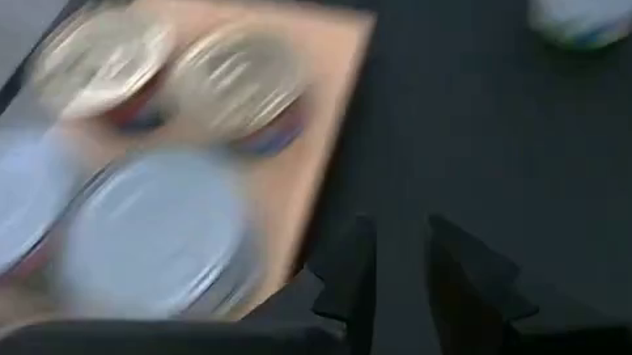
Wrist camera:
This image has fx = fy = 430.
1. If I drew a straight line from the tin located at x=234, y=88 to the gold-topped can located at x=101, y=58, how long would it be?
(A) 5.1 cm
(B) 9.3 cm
(B) 9.3 cm
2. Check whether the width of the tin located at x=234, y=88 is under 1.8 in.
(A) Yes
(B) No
(B) No
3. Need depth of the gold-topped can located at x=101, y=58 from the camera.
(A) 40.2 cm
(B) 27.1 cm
(B) 27.1 cm
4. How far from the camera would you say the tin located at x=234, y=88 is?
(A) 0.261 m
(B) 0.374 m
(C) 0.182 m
(A) 0.261 m
